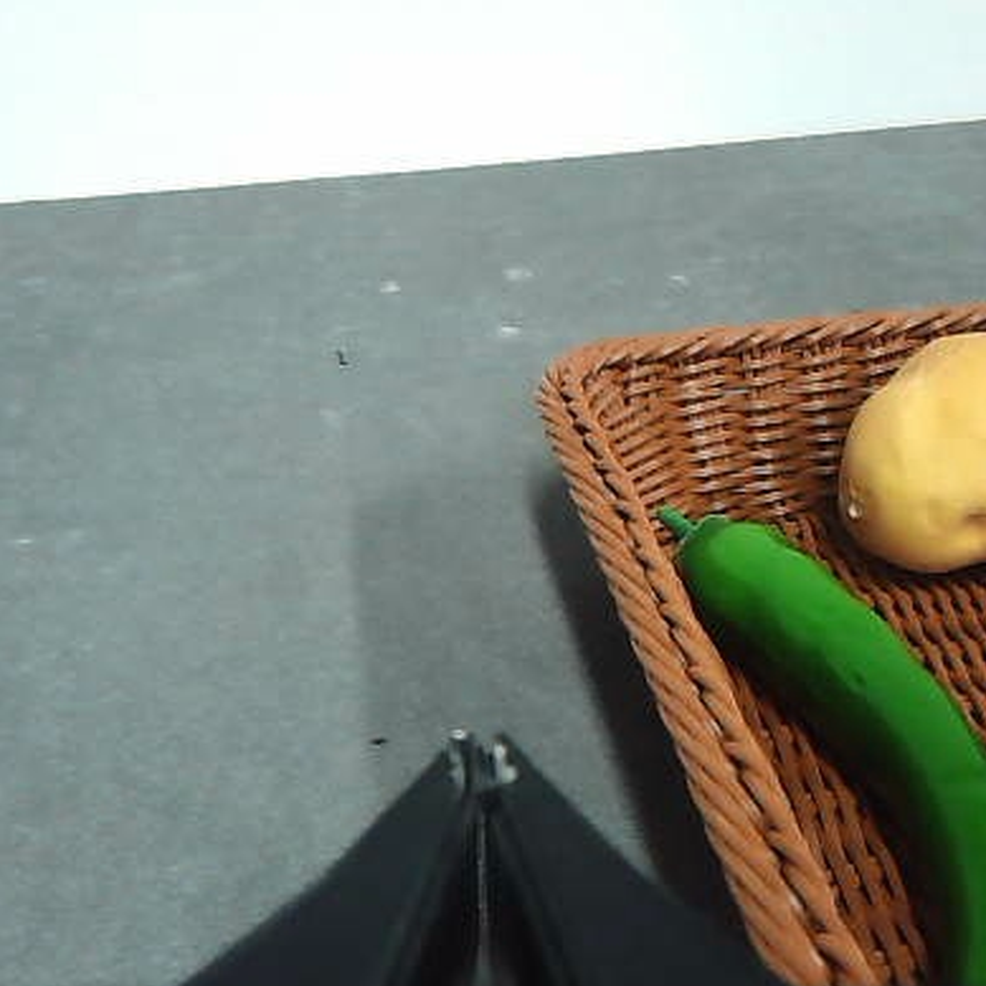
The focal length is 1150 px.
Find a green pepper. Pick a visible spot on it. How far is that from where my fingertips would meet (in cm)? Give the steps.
Where the fingertips would meet: at (480, 773), depth ~ 13.3 cm
Green pepper: at (807, 640), depth ~ 27.3 cm
Forward = object depth - fingertip depth = 27.3 - 13.3 = 14.0 cm
Right of the fingertips ~ 7.7 cm
Down from the fingertips ~ -0.4 cm
Straight-line distance = sqrt(forward**2 + right**2 + down**2) = sqrt(14.0**2 + 7.7**2 + (-0.4)**2) = 16.0 cm
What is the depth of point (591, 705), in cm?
31.4
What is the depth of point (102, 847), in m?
0.278
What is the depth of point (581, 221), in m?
0.653
